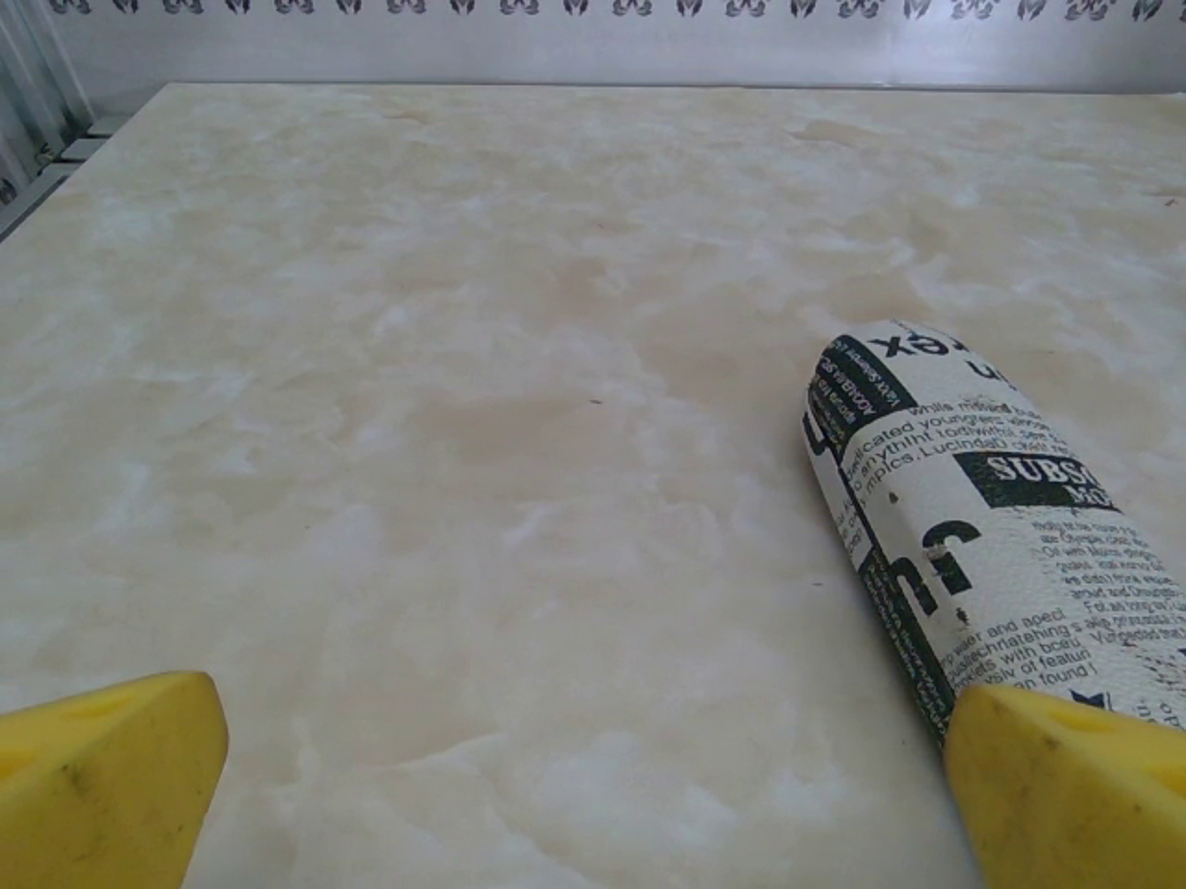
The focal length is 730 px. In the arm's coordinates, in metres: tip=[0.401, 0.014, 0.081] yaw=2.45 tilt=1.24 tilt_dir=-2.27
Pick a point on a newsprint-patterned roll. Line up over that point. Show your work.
Newsprint-patterned roll: pixel (983, 538)
Where the gripper would land: (575, 871)
Gap right in the image ≈ 0.082 m
Gap up in the image ≈ 0.053 m
Image right, in the arm's axes = (cos(yaw), sin(yaw)) = (cos(2.45), sin(2.45)) = (-0.770, 0.638)
Image up, in the arm's axes = (-sin(yaw), cos(yaw)) = (-0.638, -0.770)
Move = gap right × image right + gap up × image up = 0.082 × (-0.770, 0.638) + 0.053 × (-0.638, -0.770) = (-0.097, 0.012) m
Target = tip + move = (0.401, 0.014) + (-0.097, 0.012) = (0.304, 0.026) m
Length of the move = √((-0.097)² + 0.012²) = 0.098 m
Lined up to begin with (within 0.02 m)? 0.098 ≥ 0.02, so no
